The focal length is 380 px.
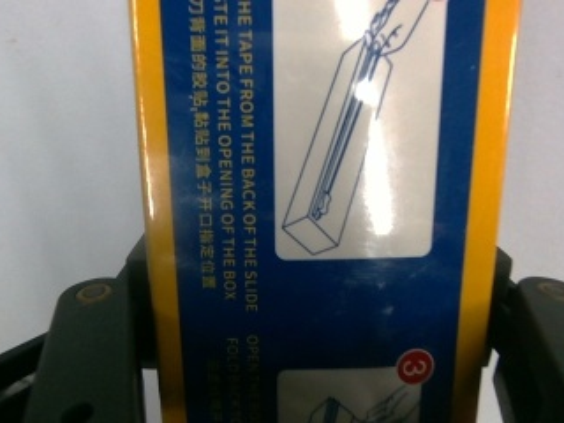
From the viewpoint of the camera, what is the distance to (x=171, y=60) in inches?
2.47

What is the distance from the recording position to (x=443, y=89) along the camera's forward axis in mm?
65

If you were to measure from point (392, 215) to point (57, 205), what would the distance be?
0.13m

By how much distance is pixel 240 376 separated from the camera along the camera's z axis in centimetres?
7.5

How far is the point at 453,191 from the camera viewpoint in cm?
6.8

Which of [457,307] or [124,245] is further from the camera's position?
[124,245]

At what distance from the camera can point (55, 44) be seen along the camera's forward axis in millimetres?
136

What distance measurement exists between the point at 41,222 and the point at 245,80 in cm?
12.4

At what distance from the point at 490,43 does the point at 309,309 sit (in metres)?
0.06

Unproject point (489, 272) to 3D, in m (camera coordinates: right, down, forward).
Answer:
(0.039, 0.011, 0.072)

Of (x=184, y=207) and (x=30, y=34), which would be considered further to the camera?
(x=30, y=34)

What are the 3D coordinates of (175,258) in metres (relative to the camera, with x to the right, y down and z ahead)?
(-0.019, 0.009, 0.070)

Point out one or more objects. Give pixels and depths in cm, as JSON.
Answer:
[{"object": "box", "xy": [321, 177], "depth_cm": 6.7}]

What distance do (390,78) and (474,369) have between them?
2.30 inches

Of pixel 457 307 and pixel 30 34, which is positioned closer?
pixel 457 307

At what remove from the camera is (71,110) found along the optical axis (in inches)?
5.53

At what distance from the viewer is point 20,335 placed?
0.507 feet

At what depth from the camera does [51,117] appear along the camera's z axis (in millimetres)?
140
